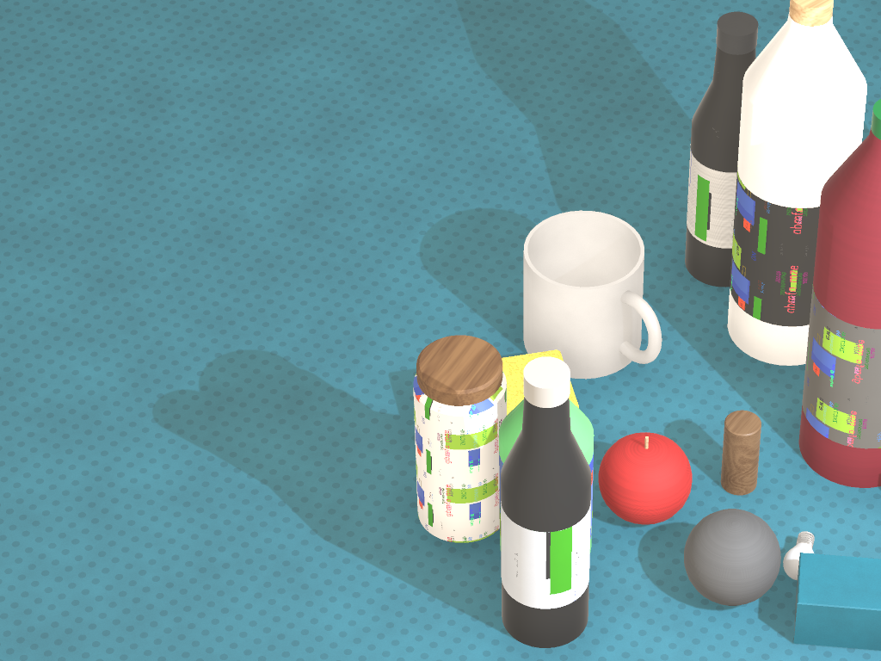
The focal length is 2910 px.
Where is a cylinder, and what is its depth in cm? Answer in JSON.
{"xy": [741, 452], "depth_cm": 206.7}
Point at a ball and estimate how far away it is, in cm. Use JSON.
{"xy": [732, 557], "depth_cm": 197.4}
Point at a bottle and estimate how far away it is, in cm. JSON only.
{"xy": [545, 516], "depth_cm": 190.7}
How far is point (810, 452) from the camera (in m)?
2.109
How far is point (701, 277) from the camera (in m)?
2.266
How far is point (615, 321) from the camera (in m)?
2.159
